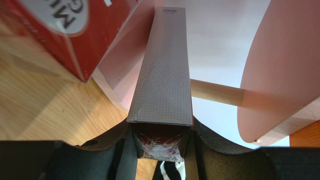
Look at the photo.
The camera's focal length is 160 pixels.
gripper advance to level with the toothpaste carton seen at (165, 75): 0.009m
